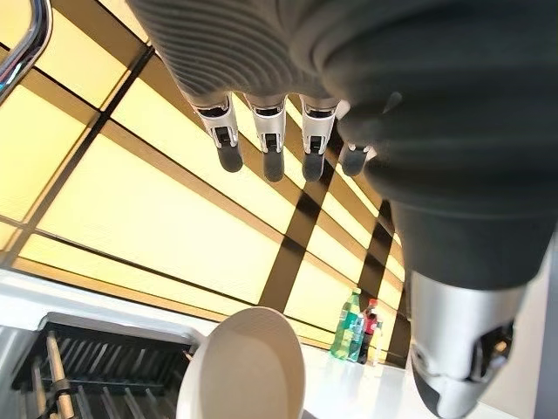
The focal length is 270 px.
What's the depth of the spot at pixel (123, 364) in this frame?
42.8 cm.
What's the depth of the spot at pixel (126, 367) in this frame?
43.0 cm.
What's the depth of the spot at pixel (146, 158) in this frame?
74.1 cm.
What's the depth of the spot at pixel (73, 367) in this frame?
38.7 cm.
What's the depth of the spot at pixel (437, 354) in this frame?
7.7 cm.
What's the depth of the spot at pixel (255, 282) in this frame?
100.2 cm.
